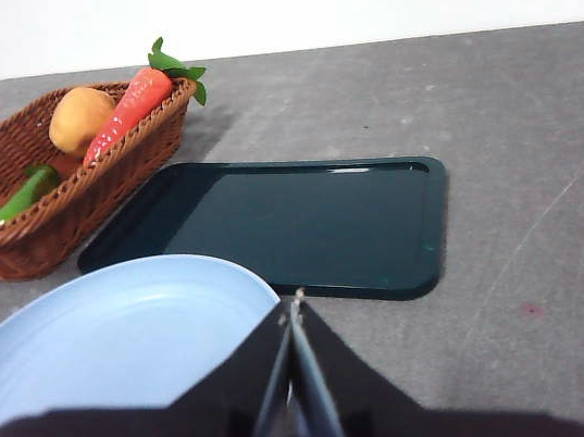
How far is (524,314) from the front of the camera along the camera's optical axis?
10.46 inches

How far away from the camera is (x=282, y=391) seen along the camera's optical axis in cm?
10.7

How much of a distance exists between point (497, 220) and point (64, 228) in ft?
1.030

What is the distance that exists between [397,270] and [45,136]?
16.58 inches

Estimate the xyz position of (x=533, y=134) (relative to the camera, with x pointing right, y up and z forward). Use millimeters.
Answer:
(204, 71, 418)

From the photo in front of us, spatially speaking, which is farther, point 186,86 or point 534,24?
point 534,24

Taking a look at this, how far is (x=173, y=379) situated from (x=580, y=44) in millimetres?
568

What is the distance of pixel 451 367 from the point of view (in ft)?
0.810

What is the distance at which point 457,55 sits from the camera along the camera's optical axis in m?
0.605

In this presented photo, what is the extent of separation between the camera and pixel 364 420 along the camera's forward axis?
2.47 inches

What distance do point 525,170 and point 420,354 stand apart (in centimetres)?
19.7

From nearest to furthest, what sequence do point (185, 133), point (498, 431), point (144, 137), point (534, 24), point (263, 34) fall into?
1. point (498, 431)
2. point (144, 137)
3. point (185, 133)
4. point (534, 24)
5. point (263, 34)

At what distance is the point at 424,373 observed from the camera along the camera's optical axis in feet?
0.812

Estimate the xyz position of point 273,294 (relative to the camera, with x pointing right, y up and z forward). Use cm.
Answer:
(-1.0, -4.2, 27.0)

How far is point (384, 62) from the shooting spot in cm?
63.7

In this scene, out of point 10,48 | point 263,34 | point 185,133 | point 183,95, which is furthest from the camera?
point 10,48

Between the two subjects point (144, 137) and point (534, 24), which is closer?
point (144, 137)

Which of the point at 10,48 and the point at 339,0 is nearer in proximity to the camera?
the point at 339,0

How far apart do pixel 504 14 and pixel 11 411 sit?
27.02 inches

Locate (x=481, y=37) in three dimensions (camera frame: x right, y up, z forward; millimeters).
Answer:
(246, 236, 642)

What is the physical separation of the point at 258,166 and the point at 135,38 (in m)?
0.491

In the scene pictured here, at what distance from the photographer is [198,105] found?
2.079 ft

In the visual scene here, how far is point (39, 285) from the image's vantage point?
1.208ft
